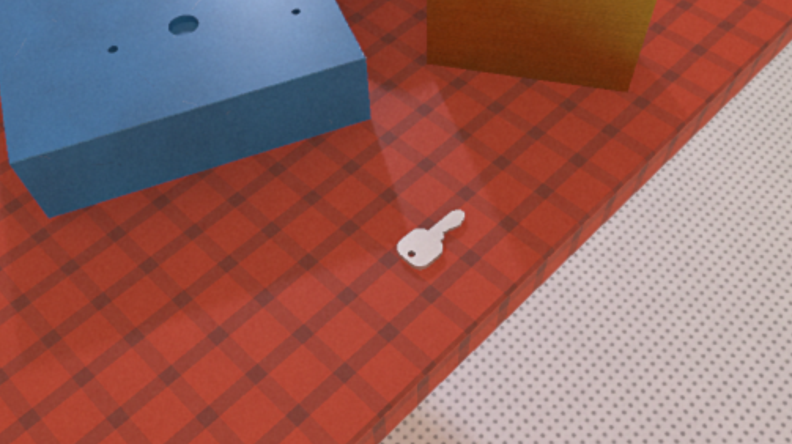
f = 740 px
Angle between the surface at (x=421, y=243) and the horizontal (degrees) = 1
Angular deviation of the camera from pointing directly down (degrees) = 36
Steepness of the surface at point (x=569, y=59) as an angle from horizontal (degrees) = 90
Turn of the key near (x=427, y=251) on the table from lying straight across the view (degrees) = 44
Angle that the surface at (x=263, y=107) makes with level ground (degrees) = 90
